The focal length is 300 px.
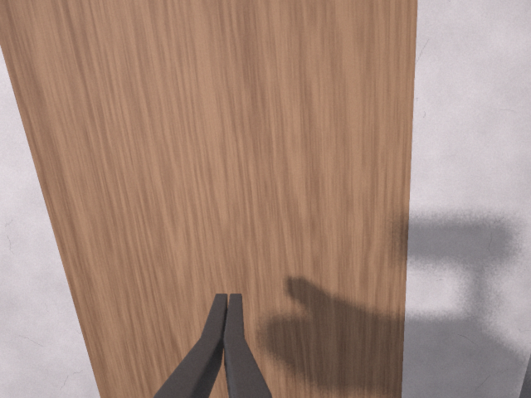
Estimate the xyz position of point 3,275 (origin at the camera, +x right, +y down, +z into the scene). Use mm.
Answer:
(-178, 52, 204)

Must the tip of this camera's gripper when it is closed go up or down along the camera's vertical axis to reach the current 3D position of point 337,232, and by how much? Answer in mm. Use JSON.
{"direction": "up", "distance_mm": 25}

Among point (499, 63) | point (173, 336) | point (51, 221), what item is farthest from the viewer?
point (173, 336)

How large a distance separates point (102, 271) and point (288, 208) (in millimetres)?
131

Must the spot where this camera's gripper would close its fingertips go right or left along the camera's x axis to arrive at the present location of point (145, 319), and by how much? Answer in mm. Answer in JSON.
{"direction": "left", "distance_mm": 68}

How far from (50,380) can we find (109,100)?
21.3 centimetres

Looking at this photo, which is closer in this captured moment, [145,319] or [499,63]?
[499,63]

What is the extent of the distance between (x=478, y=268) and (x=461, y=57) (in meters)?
0.13

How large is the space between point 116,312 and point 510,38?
0.965ft

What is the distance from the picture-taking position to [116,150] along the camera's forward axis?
0.18 metres

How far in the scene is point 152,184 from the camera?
0.19 metres

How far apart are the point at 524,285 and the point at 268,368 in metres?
0.19

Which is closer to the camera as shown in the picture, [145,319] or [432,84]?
[432,84]

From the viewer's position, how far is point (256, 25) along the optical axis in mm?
163

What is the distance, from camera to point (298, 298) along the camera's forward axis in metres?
0.21

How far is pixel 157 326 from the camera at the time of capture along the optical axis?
8.36 inches

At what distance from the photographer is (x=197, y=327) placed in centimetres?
21.3

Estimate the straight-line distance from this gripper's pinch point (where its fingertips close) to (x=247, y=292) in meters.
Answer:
0.08

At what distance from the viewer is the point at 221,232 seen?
0.636ft

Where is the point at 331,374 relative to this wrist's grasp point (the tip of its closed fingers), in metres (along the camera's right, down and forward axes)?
(0.065, 0.083, 0.091)

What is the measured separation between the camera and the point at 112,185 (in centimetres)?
18.6

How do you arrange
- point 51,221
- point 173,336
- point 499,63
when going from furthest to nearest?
point 173,336 > point 51,221 > point 499,63

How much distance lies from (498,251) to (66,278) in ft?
0.95

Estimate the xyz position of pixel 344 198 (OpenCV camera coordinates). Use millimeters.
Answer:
(49, 0, 187)

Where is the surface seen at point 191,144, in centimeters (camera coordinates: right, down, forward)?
(-4.4, -3.2, 17.9)

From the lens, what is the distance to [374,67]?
168 mm
